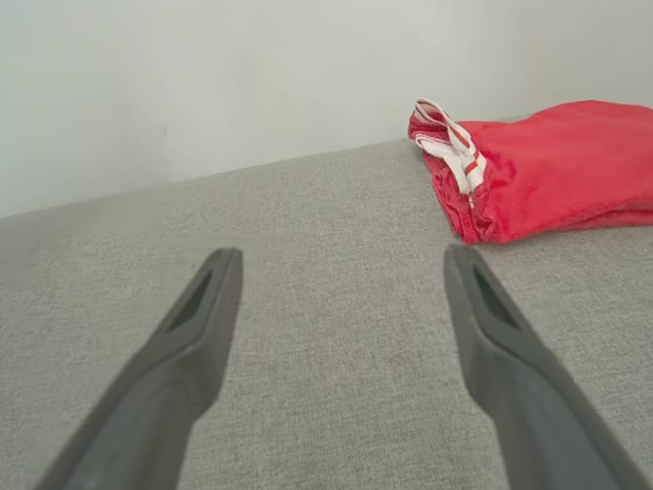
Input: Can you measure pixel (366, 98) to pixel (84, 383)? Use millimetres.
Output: 442
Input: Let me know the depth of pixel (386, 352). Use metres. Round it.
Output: 0.24
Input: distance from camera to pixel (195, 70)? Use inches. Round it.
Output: 22
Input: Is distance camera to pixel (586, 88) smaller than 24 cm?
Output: no
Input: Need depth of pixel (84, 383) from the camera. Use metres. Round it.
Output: 0.25
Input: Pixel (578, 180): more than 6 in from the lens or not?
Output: yes
